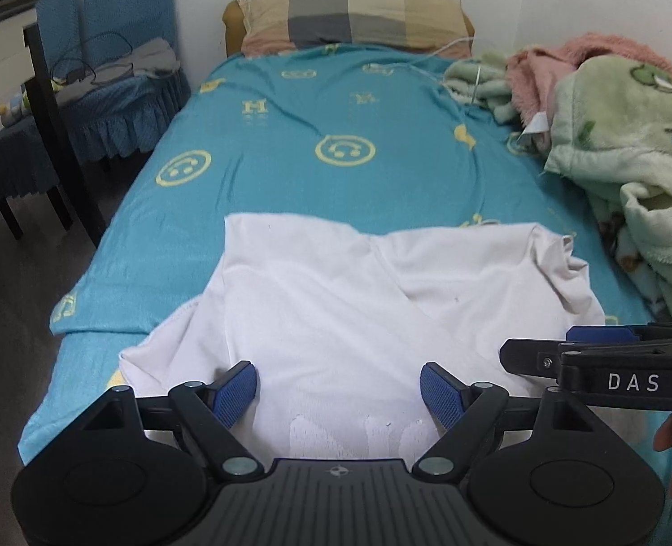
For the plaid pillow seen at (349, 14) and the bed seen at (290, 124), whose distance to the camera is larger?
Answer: The plaid pillow is deeper.
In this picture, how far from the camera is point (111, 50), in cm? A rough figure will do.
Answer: About 81 cm from the camera.
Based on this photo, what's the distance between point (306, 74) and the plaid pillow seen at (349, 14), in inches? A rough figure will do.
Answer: Roughly 14 in.
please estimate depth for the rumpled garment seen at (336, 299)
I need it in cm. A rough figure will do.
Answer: Estimated at 20 cm.
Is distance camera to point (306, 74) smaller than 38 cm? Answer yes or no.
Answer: no
